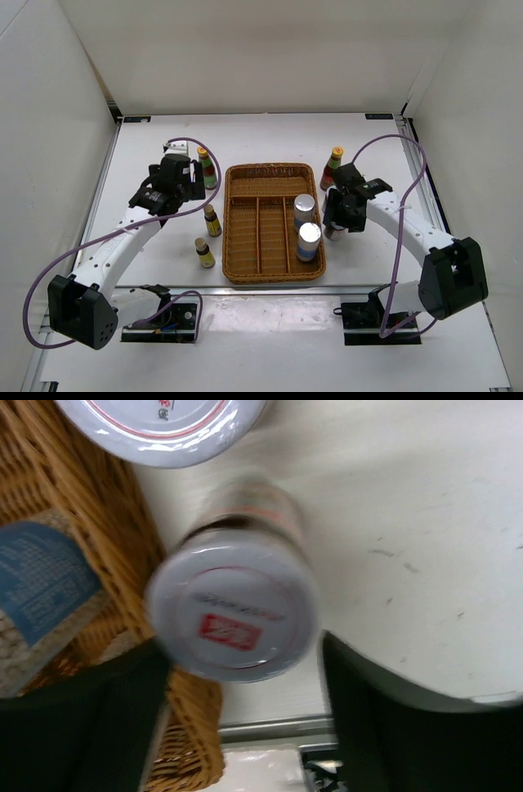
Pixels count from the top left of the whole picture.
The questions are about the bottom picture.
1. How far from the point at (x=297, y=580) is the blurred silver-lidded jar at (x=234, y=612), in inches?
Roughly 1.0 in.
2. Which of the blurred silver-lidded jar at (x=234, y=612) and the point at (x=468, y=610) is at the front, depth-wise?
The blurred silver-lidded jar at (x=234, y=612).
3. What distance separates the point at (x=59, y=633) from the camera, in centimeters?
Roughly 13.4 cm.
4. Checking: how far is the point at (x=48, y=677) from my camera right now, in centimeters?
Roughly 21.4 cm.
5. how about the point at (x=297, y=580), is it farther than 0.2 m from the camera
No.
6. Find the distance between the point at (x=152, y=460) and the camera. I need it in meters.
Roughly 0.091 m.
